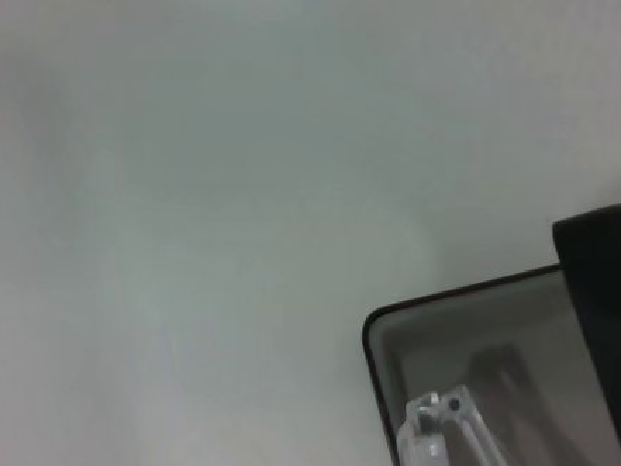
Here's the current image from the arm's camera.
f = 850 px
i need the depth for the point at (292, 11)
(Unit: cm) Its depth is about 27.7 centimetres.
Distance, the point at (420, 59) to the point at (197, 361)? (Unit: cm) About 11.7 centimetres.
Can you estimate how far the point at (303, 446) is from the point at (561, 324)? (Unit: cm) About 8.2 centimetres apart.
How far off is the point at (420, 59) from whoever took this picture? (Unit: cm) The camera is 27.1 centimetres from the point at (420, 59).
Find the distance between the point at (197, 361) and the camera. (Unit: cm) It's roughly 25.4 centimetres from the lens.
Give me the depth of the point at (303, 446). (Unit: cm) 24.7 centimetres.
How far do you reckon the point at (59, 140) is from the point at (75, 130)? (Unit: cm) Best guess: 0.6 centimetres.
